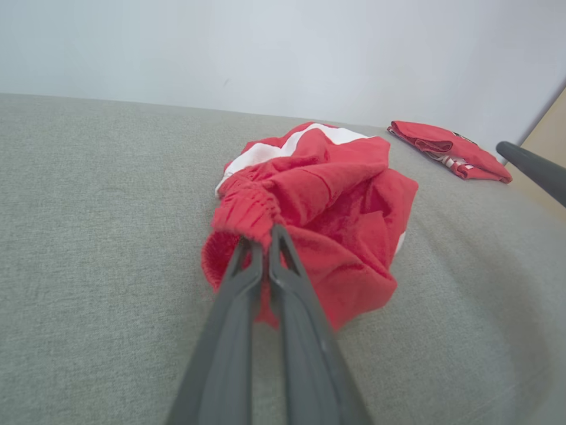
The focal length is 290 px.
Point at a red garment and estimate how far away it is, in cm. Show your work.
Location: (471, 163)
Opposite edges: (408, 122), (498, 180)
Size in pixels = √((498 - 408)² + (180 - 122)²) = 107 px
Physical size ≈ 19.1 cm
Depth = focal length · physical size / size in pixels = 290 · 19.1 / 107 = 51.8 cm
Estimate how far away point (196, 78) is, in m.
0.595
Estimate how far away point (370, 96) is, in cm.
76.5
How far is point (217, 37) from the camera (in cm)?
56.1
